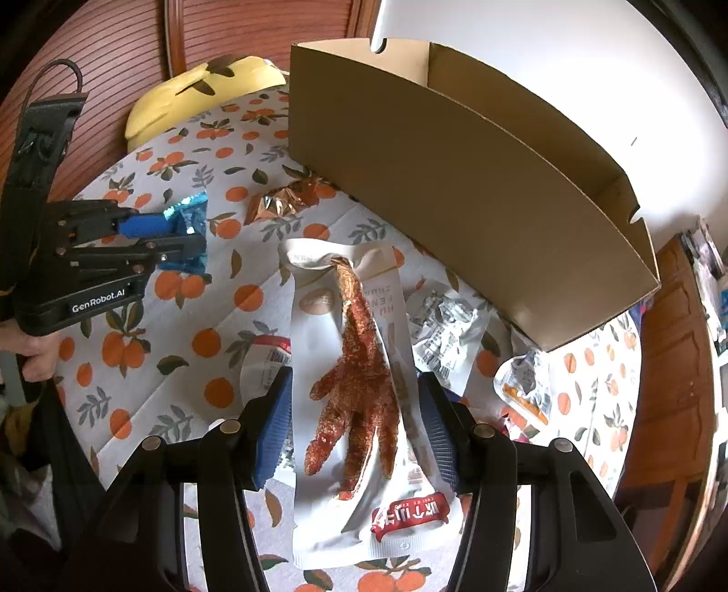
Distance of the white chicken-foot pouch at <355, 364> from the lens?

11.3 centimeters

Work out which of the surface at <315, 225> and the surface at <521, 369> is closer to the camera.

the surface at <521, 369>

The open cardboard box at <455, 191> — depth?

16.2 centimeters

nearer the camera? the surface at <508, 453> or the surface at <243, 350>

the surface at <508, 453>

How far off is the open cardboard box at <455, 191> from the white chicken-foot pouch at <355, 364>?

12.5 centimeters

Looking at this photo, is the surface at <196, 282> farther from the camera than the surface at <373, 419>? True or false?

true

